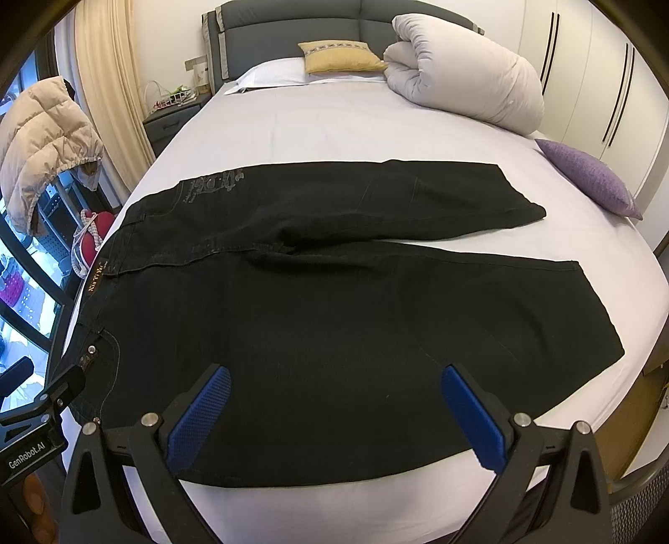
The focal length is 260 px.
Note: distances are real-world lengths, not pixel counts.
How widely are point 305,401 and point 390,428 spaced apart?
0.210ft

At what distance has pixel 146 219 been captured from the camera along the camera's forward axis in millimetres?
291

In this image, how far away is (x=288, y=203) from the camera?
305 millimetres

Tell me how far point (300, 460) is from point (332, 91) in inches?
44.46

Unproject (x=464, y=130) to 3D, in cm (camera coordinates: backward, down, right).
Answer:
(-58.6, -46.9, 38.7)

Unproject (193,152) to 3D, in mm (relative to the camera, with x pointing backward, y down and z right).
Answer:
(-475, -318, -329)

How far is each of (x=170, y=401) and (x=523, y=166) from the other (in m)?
0.811

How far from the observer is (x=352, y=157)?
16.40 inches

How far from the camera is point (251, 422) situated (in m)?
0.159

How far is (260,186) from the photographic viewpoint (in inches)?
13.25

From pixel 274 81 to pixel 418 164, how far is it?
1113 millimetres

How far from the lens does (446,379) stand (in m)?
0.104

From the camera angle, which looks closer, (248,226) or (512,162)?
(248,226)

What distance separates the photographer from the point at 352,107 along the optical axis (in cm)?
64.6

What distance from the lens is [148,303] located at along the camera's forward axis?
0.213 metres

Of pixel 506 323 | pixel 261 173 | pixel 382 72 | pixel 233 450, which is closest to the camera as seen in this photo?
pixel 233 450

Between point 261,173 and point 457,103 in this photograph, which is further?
point 457,103
